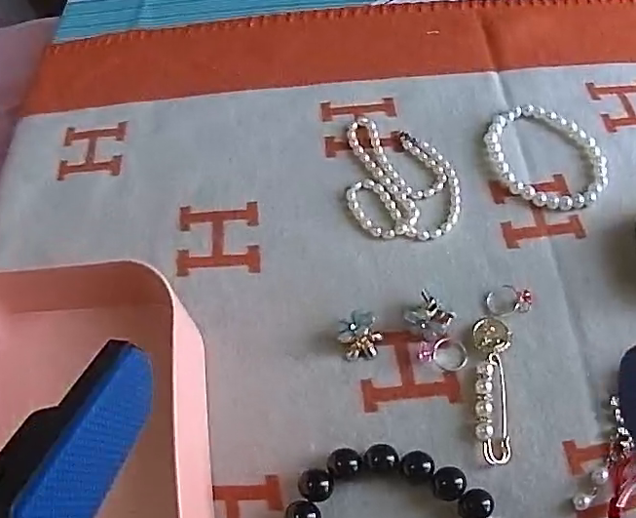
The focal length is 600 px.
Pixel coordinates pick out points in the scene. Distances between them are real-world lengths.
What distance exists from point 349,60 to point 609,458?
287 millimetres

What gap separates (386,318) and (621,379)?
18.8cm

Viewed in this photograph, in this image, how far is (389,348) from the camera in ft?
0.935

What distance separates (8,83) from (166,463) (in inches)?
20.35

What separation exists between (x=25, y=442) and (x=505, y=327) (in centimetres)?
23.4

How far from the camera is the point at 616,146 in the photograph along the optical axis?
1.069ft

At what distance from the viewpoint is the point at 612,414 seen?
0.253 m

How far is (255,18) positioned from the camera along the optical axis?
0.409 m

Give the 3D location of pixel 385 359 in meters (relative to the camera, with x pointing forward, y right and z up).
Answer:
(0.282, 0.031, -0.048)

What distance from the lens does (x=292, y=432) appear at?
10.64 inches

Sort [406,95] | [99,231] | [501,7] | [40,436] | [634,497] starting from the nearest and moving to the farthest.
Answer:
[40,436], [634,497], [99,231], [406,95], [501,7]

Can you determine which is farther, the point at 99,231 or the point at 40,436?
the point at 99,231

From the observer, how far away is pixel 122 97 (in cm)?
38.6

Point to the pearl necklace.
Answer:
[395,187]

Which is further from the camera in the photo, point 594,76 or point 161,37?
point 161,37

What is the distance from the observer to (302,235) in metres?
0.320

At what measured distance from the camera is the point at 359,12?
1.316 ft

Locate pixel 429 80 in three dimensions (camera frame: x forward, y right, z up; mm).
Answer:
(365, 70, 113)

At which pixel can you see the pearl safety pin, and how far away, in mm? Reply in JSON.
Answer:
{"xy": [485, 395], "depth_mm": 265}

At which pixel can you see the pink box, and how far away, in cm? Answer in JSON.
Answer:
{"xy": [139, 498], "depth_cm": 25.8}
